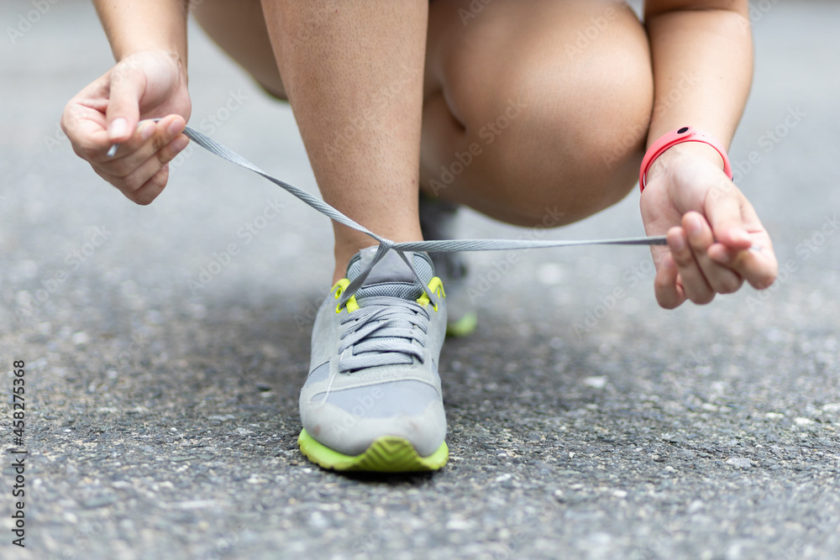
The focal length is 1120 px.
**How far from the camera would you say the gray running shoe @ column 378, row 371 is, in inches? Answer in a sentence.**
From where the picture was taken, the gray running shoe @ column 378, row 371 is about 30.1 in away.

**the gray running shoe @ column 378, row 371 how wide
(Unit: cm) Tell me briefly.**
The gray running shoe @ column 378, row 371 measures 8.8 cm across.

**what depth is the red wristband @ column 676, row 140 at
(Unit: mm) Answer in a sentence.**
The red wristband @ column 676, row 140 appears at a camera distance of 801 mm.

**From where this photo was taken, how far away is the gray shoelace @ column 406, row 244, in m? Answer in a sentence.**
From the viewpoint of this photo, the gray shoelace @ column 406, row 244 is 0.798 m away.

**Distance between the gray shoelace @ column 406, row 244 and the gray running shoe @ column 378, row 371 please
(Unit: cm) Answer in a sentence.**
The 3D distance between the gray shoelace @ column 406, row 244 and the gray running shoe @ column 378, row 371 comes to 9.6 cm.

